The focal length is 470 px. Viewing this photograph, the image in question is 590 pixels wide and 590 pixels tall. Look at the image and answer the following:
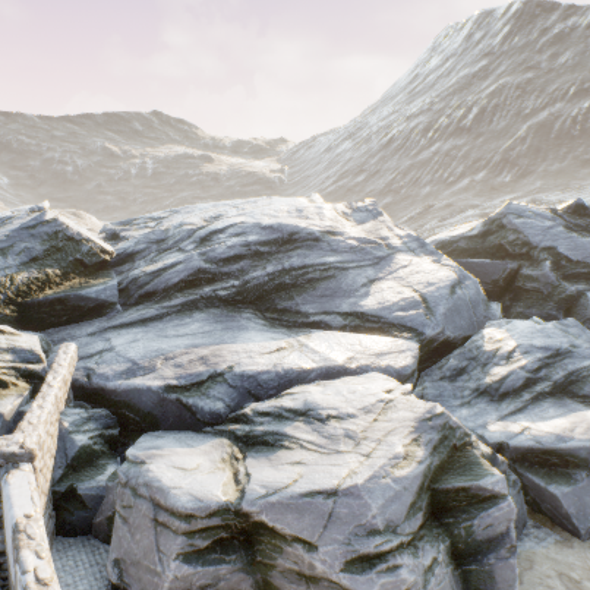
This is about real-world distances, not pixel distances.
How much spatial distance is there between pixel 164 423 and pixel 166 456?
204 centimetres

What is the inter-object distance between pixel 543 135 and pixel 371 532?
88.4 m

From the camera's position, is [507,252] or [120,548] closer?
[120,548]

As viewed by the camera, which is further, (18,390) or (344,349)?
(344,349)

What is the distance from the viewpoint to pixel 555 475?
39.8ft

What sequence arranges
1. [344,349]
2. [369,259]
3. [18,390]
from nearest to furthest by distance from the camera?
[18,390] < [344,349] < [369,259]

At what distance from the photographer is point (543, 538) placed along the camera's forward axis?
11.6m

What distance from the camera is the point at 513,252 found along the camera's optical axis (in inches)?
878

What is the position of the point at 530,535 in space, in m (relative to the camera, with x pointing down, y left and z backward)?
(5.44, -5.23, -11.69)

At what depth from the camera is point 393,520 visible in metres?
7.69

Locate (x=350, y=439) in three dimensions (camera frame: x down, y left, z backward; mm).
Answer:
(2715, -979, -9123)

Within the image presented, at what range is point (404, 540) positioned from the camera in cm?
755

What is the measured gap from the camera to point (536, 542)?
11.5m

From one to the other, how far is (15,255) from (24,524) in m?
11.6

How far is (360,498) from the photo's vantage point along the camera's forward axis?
7690mm

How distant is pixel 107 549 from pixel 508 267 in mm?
18780

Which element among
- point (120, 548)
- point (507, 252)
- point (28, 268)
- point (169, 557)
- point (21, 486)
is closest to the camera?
point (21, 486)

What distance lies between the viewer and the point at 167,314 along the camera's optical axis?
15593mm

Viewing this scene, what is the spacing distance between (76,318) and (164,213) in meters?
10.0

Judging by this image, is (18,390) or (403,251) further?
(403,251)

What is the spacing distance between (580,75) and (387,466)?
9875 centimetres

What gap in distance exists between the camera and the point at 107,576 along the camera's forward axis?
9015mm

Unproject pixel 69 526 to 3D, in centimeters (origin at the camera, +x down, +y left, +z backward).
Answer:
(507, 496, -979)
